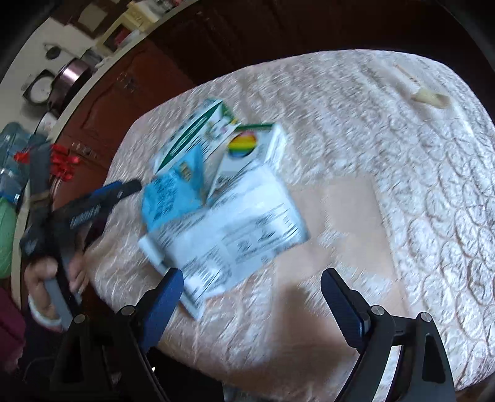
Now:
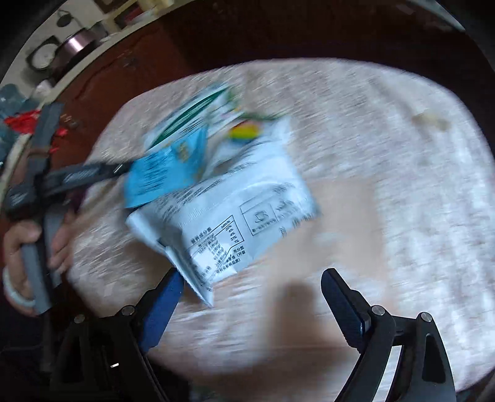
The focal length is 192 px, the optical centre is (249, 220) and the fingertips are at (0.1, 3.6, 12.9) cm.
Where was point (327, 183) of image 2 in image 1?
[325, 184]
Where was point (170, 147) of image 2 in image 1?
[173, 169]
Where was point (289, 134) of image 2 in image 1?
[284, 139]
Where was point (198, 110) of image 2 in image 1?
[196, 129]
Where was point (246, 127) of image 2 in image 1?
[243, 139]
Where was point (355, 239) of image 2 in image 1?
[358, 235]
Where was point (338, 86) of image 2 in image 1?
[328, 80]
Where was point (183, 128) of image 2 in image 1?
[186, 147]
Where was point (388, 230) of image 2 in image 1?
[391, 224]
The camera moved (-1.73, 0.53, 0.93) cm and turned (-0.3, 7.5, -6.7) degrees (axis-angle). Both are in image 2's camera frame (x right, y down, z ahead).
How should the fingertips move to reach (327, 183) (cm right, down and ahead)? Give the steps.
In image 1: (325, 184)
Lens distortion: small
Corrected for the turn = (325, 184) rotated by (0.3, -7.5, 6.7) degrees = (301, 192)
Parallax in x = 301 - 327 = -26 px
Pixels from centre = 301 - 249 = 52 px
Depth = (focal length × move right - pixels from centre × move ahead) / parallax = (192 × (-1.73) - 52 × 0.93) / (-26) = (-332.16 - 48.36) / (-26) = -380.52 / (-26) = 14.6 cm
Right of the camera ≈ 6.4 cm
Down from the camera ≈ -3.0 cm
From the fingertips = (right, down, depth) - fingertips = (6.4, -3.0, 14.6) - (0.1, 3.6, 12.9) = (6.3, -6.6, 1.7) cm
Between the fingers? no
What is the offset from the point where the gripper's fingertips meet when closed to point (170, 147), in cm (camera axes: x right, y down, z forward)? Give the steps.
In image 1: (173, 169)
Lens distortion: too large to triangulate
Estimated depth ≈ 17.2 cm
Right of the camera ≈ -8.0 cm
Down from the camera ≈ -7.4 cm
From the fingertips = (right, down, depth) - fingertips = (-8.0, -7.4, 17.2) - (0.1, 3.6, 12.9) = (-8.1, -11.0, 4.3) cm
Between the fingers? no
